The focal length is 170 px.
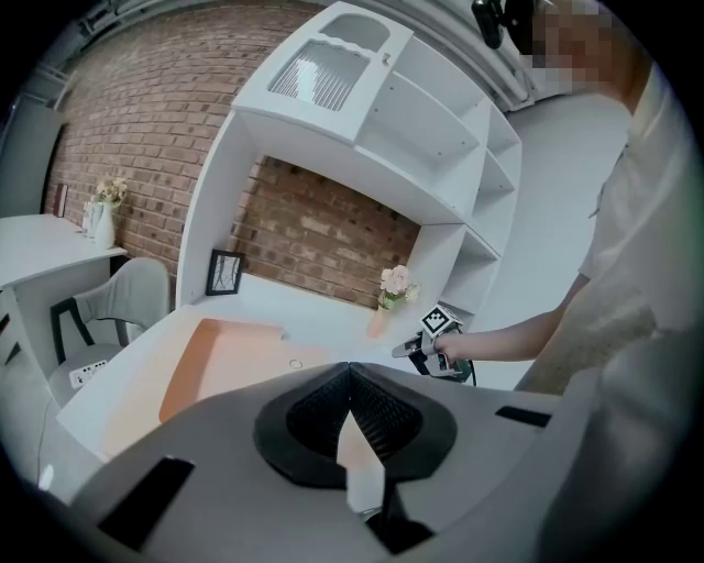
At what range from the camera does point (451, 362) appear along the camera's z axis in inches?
12.93

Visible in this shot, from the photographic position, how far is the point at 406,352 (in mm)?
402

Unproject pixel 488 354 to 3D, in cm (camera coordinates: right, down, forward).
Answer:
(29.6, 15.5, 27.0)

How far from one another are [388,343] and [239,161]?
810 mm

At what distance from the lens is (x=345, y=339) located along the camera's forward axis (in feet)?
1.815

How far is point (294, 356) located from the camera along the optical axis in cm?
37.3

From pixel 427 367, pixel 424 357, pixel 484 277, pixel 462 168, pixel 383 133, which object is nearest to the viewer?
pixel 427 367

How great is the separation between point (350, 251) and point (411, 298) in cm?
33.0

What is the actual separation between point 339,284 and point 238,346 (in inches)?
18.81

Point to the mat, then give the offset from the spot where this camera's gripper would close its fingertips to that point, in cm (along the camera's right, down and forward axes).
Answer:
(226, 357), offset (-25.7, 10.4, 16.7)

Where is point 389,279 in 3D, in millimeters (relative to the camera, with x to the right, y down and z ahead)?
(138, -4, 536)

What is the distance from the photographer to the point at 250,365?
0.290m

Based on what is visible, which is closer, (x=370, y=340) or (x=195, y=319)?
(x=195, y=319)

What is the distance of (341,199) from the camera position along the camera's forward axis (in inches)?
25.00

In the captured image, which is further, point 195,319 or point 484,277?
point 484,277

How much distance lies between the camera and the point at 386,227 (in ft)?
2.332

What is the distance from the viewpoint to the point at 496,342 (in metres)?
0.263

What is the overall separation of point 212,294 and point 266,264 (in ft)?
0.774
